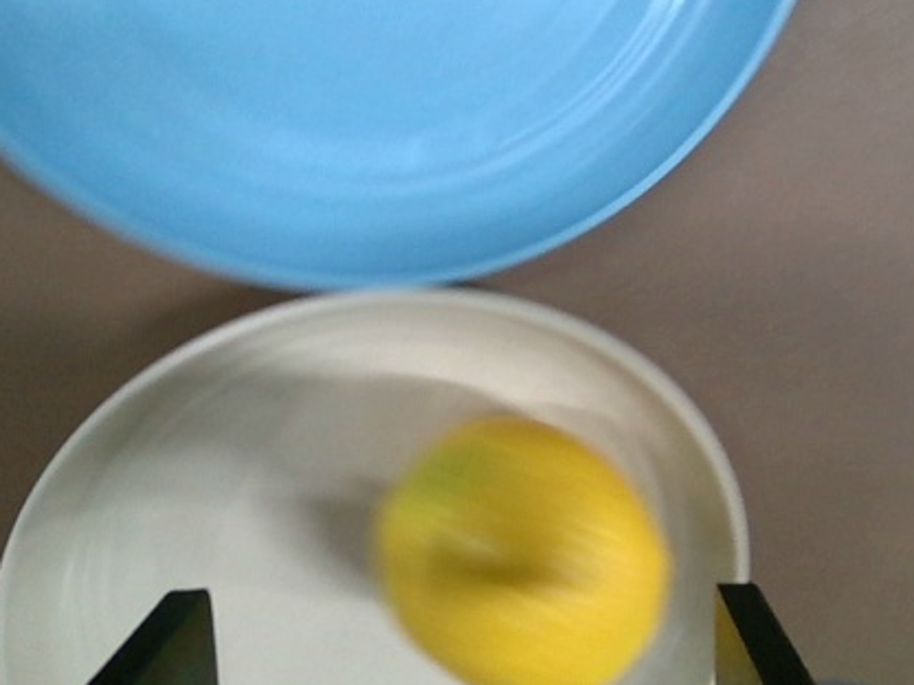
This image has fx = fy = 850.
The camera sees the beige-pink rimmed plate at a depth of 9.1 inches.
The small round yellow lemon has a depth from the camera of 8.2 inches.
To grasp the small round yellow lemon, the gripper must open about 3.1 inches.
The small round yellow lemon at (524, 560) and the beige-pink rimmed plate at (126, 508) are 4.4 inches apart.
